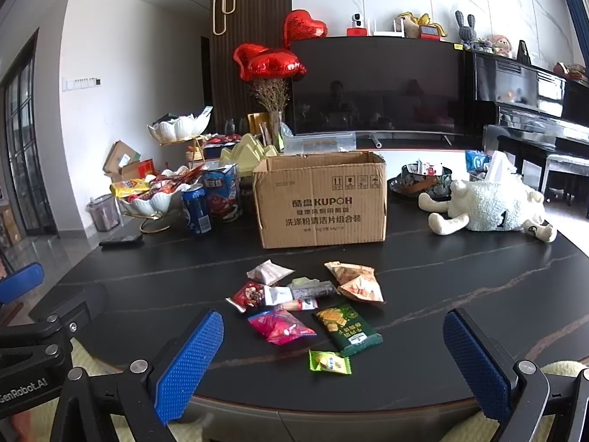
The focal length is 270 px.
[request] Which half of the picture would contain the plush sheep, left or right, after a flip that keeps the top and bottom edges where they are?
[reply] left
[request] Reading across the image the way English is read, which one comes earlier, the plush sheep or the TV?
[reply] the TV
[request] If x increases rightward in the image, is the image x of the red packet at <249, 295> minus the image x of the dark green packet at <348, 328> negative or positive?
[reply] negative
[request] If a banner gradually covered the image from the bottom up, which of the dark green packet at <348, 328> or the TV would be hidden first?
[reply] the dark green packet
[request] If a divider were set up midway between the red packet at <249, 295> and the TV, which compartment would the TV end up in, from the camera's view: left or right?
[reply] right
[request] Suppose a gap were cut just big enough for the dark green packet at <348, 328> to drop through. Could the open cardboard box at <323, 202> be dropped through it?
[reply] no
